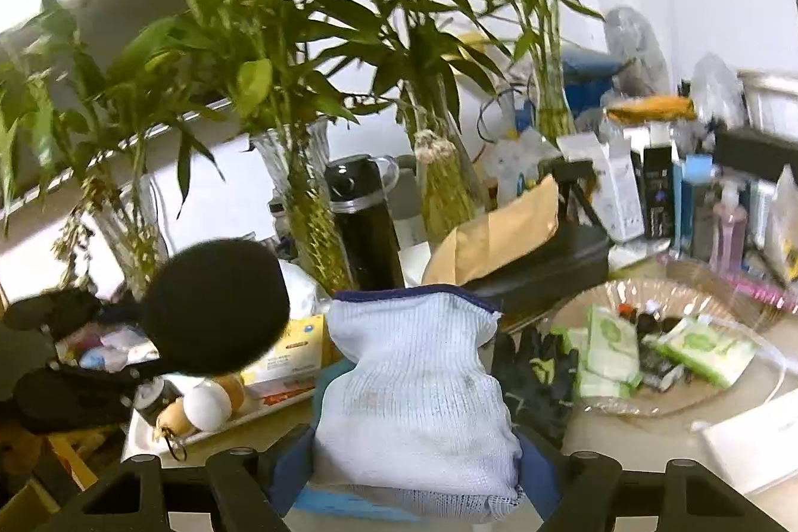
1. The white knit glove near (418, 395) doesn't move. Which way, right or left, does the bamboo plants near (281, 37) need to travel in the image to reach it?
right
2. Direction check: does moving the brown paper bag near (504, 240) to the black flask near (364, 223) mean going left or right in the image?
left
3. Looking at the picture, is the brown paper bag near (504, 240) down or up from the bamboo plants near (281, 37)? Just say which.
down
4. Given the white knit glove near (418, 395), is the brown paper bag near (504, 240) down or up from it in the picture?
up
